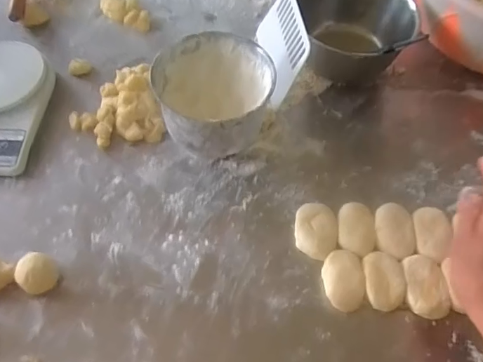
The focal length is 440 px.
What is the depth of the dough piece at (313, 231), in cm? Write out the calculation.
Edges: (316, 202), (316, 259)
True span ≈ 6.8 cm
Span in pixels = 259 - 202 = 57 px
Distance from the camera = focal length * true span / span in pixels = 440 * 6.8 / 57 = 52.5 cm
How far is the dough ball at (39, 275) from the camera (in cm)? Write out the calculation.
Edges: (14, 273), (59, 273)
True span ≈ 5.0 cm
Span in pixels = 59 - 14 = 45 px
Distance from the camera = focal length * true span / span in pixels = 440 * 5.0 / 45 = 48.9 cm
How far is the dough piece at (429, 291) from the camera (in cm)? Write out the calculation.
Edges: (418, 254), (432, 319)
True span ≈ 7.4 cm
Span in pixels = sqrt((432 - 418)^2 + (319 - 254)^2) = 66 px
Distance from the camera = focal length * true span / span in pixels = 440 * 7.4 / 66 = 49.3 cm
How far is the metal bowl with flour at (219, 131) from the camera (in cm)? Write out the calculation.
Edges: (213, 30), (213, 158)
True span ≈ 17.0 cm
Span in pixels = 158 - 30 = 128 px
Distance from the camera = focal length * true span / span in pixels = 440 * 17.0 / 128 = 58.4 cm
